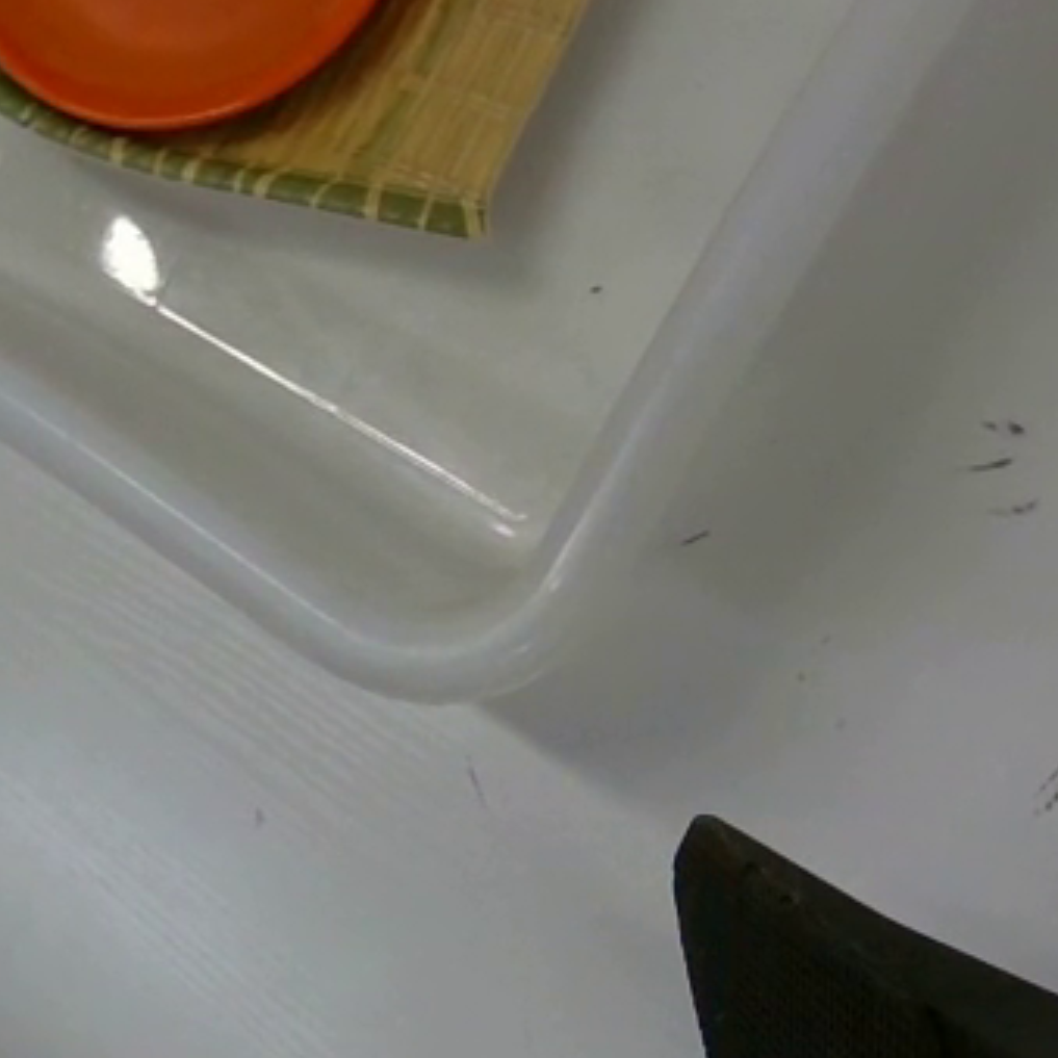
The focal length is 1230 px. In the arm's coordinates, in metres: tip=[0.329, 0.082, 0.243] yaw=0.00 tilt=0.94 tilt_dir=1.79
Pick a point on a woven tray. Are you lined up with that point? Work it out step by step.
Woven tray: at (404, 129)
Where the gripper would land if lowered straight down: (566, 774)
Error right in the image ≈ -0.040 m
Error up in the image ≈ 0.182 m
Image right, in the arm's axes = (cos(yaw), sin(yaw)) = (cos(0.00), sin(0.00)) = (1.000, 0.000)
Image up, in the arm's axes = (-sin(yaw), cos(yaw)) = (0.000, 1.000)
Move = error right × image right + error up × image up = -0.040 × (1.000, 0.000) + 0.182 × (0.000, 1.000) = (-0.040, 0.182) m
Target = tip + move = (0.329, 0.082) + (-0.040, 0.182) = (0.289, 0.264) m
Length of the move = √((-0.040)² + 0.182²) = 0.186 m
Lined up (within 0.02 m)? 0.186 ≥ 0.02, so no
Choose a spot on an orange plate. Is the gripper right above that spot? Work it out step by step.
Orange plate: at (126, 35)
Where the gripper would land if lowered straight down: (566, 774)
Error right in the image ≈ -0.125 m
Error up in the image ≈ 0.221 m
Image right, in the arm's axes = (cos(yaw), sin(yaw)) = (cos(0.00), sin(0.00)) = (1.000, 0.000)
Image up, in the arm's axes = (-sin(yaw), cos(yaw)) = (0.000, 1.000)
Move = error right × image right + error up × image up = -0.125 × (1.000, 0.000) + 0.221 × (0.000, 1.000) = (-0.125, 0.221) m
Target = tip + move = (0.329, 0.082) + (-0.125, 0.221) = (0.204, 0.303) m
Length of the move = √((-0.125)² + 0.221²) = 0.254 m
Lined up (within 0.02 m)? 0.254 ≥ 0.02, so no
